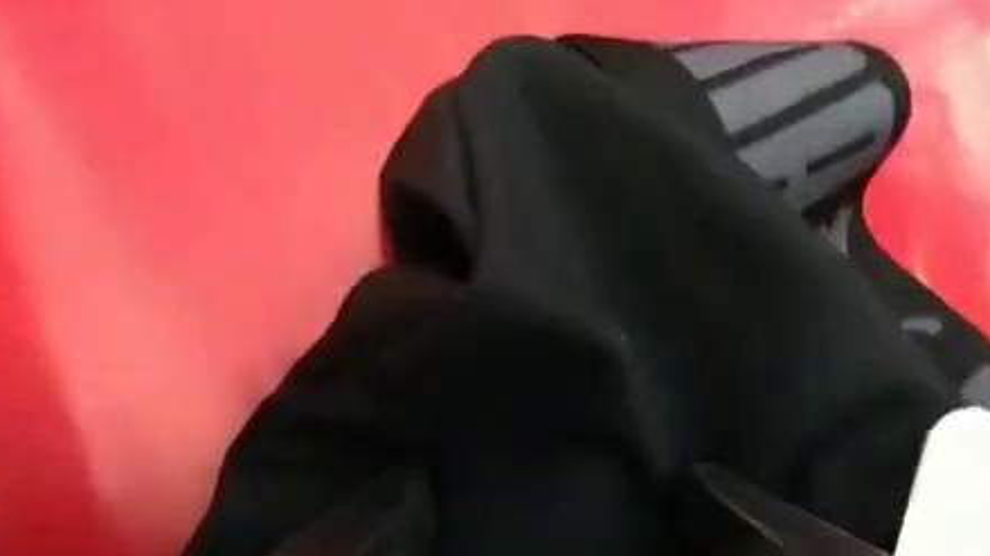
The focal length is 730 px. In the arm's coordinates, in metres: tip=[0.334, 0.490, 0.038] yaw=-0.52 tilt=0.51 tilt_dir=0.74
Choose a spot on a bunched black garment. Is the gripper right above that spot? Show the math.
Bunched black garment: at (613, 368)
Going straight down, the gripper lands at: (551, 501)
Error right in the image ≈ 0.006 m
Error up in the image ≈ 0.018 m
Image right, in the arm's axes = (cos(yaw), sin(yaw)) = (cos(-0.52), sin(-0.52)) = (0.868, -0.497)
Image up, in the arm's axes = (-sin(yaw), cos(yaw)) = (0.497, 0.868)
Move = error right · image right + error up · image up = 0.006 · (0.868, -0.497) + 0.018 · (0.497, 0.868) = (0.014, 0.013) m
Goal = tip + move = (0.334, 0.490) + (0.014, 0.013) = (0.348, 0.503) m
Length of the move = √(0.014² + 0.013²) = 0.019 m
Lined up (within 0.02 m)? 0.019 < 0.02, so yes
